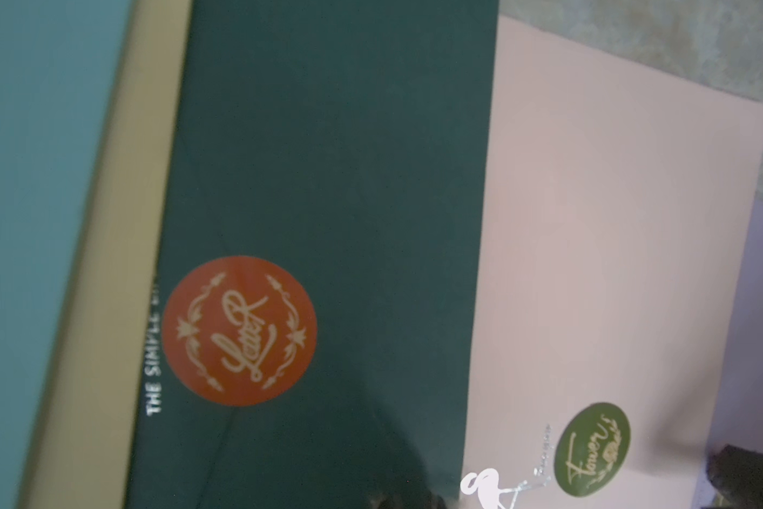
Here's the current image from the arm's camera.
[request] Which side of the photo is the round green seal located at <591, 450> on, right or left?
[reply] Right
[request] If the camera were pointing due north, would the dark green envelope be east or west of the round green seal located at <591, 450>?
[reply] West
[request] Cutting the print down the middle and keeping only the left piece, would you still have most of the round orange-red seal located at <239, 331>?
[reply] Yes
[request] To keep the round orange-red seal located at <239, 331> in view, which half of the photo should you cover, the left or right?
[reply] Right
